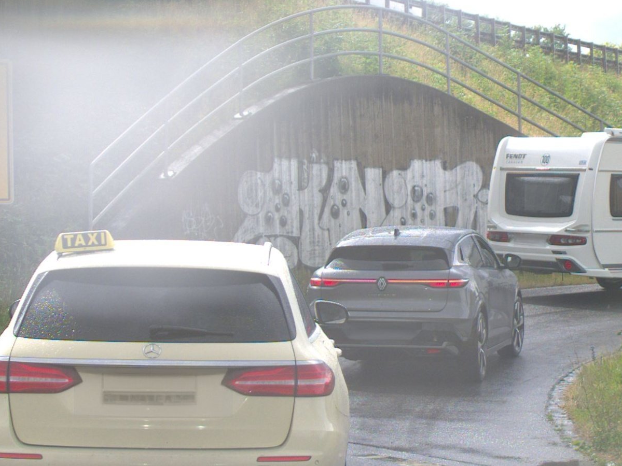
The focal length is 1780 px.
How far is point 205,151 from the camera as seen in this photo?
90.9 feet

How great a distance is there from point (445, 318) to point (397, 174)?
1431 centimetres

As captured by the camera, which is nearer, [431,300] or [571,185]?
[431,300]

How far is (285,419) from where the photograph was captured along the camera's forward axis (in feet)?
25.6

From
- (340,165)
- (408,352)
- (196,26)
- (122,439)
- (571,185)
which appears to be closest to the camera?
(122,439)

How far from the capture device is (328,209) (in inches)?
1171

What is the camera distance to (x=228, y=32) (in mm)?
32313

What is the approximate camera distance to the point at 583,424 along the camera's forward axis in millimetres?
14197

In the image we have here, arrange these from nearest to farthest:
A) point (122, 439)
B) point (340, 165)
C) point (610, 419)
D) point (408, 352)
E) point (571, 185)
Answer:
1. point (122, 439)
2. point (610, 419)
3. point (408, 352)
4. point (571, 185)
5. point (340, 165)

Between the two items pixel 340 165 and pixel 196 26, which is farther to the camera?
pixel 196 26

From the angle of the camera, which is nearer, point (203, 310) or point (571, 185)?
point (203, 310)

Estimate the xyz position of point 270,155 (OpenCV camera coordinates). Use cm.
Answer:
(-65, -124, 2865)

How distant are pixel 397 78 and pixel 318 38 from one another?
1.56 m

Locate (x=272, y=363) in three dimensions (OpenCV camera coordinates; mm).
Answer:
(-171, 573, 7867)

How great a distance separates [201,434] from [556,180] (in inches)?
826

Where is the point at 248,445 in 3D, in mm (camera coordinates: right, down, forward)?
(-276, 925, 7802)

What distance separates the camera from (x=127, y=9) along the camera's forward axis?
3291 centimetres

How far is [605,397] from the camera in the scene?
14.9 metres

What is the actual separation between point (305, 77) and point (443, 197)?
141 inches

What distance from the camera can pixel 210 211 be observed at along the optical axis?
27.3 meters

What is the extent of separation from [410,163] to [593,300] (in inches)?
199

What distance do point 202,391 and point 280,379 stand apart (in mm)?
347

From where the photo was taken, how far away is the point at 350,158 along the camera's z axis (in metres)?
30.3
